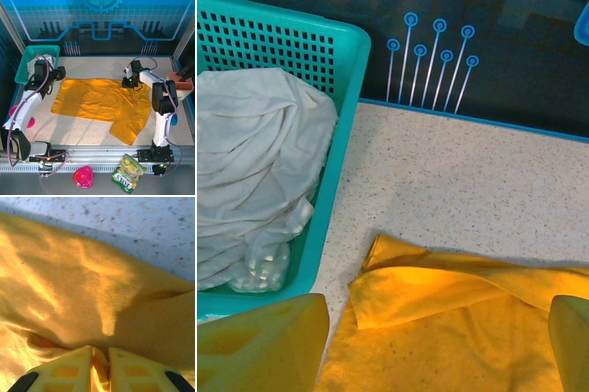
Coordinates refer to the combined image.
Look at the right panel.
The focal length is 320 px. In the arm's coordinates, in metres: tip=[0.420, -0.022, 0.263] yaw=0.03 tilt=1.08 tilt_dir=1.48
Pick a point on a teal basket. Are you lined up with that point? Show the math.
Teal basket: at (347, 98)
Where the gripper would land if lowered straight down: (377, 376)
Offset right in the image ≈ -0.066 m
Offset up in the image ≈ 0.240 m
Image right, in the arm's axes = (cos(yaw), sin(yaw)) = (cos(0.03), sin(0.03)) = (1.000, 0.030)
Image up, in the arm's axes = (-sin(yaw), cos(yaw)) = (-0.030, 1.000)
Move = offset right × image right + offset up × image up = -0.066 × (1.000, 0.030) + 0.240 × (-0.030, 1.000) = (-0.073, 0.238) m
Goal = tip + move = (0.420, -0.022) + (-0.073, 0.238) = (0.347, 0.216) m
Distance to move = √((-0.073)² + 0.238²) = 0.249 m
Lined up (within 0.02 m)? 0.249 ≥ 0.02, so no
